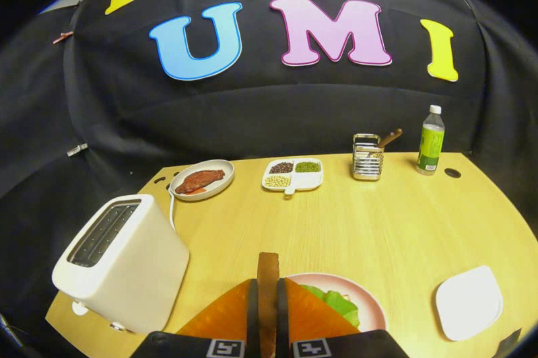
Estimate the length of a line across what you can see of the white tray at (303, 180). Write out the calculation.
Actual size ~ 15.4 cm
Edges: (263, 176), (322, 176)
Size in pixels = 322 - 263 = 59 px
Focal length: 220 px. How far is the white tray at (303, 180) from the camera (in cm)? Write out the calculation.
Depth = focal length * actual size / size in pixels = 220 * 15.4 / 59 = 57.4 cm
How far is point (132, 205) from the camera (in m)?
0.281
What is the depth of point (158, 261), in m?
0.270
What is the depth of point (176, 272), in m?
0.308
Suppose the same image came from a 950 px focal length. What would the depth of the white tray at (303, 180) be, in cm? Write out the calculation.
Depth = focal length * actual size / size in pixels = 950 * 15.4 / 59 = 248.0 cm
